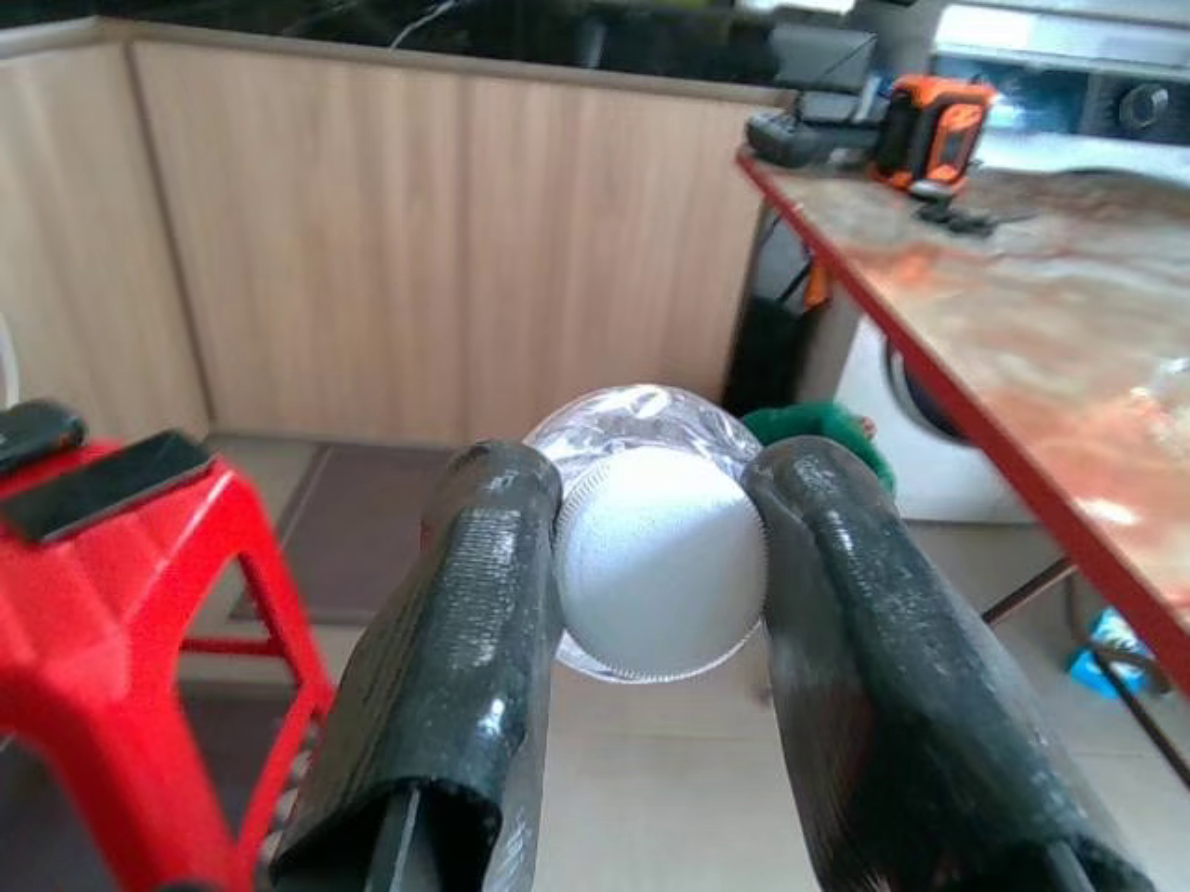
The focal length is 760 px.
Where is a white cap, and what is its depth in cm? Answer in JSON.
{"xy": [659, 549], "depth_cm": 9.0}
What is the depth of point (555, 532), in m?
0.090
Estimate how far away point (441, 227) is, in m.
1.183
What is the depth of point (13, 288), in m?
0.876
